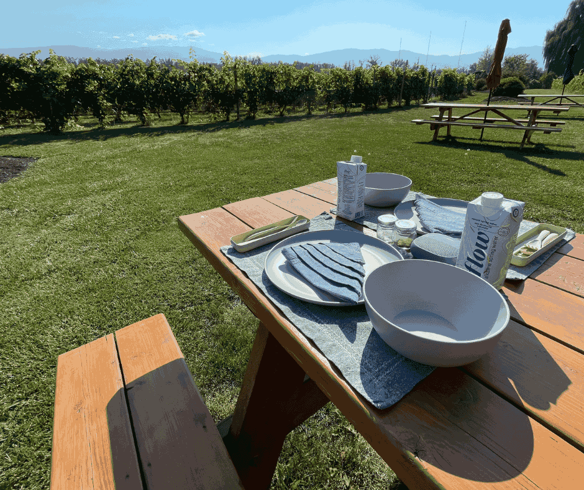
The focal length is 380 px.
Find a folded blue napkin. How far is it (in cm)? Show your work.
Pixel: (330, 267)
Edge pixels: (282, 248), (363, 281)
Size in the image = √((363 − 282)² + (281 − 248)²) = 87 px
Physical size ≈ 15.4 cm
Distance from the camera = focal length × physical size / size in the image = 380 × 15.4 / 87 = 67.3 cm
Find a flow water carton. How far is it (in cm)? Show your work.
Pixel: (489, 237)
Edge pixels: (481, 277), (498, 193)
Size in the image = √((498 − 481)² + (277 − 193)²) = 86 px
Physical size ≈ 13.0 cm
Distance from the camera = focal length × physical size / size in the image = 380 × 13.0 / 86 = 57.4 cm
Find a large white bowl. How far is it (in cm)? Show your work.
Pixel: (435, 311)
Edge pixels: (363, 290), (502, 331)
Size in the image = √((502 − 363)² + (331 − 290)²) = 145 px
Physical size ≈ 21.2 cm
Distance from the camera = focal length × physical size / size in the image = 380 × 21.2 / 145 = 55.6 cm
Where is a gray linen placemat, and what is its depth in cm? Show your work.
Pixel: (340, 331)
Edge pixels: (223, 247), (404, 394)
Size in the image = √((404 − 223)² + (394 − 247)²) = 233 px
Physical size ≈ 32.9 cm
Distance from the camera = focal length × physical size / size in the image = 380 × 32.9 / 233 = 53.7 cm
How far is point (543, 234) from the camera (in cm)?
81.0
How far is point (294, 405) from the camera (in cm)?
93.2
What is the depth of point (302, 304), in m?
0.625
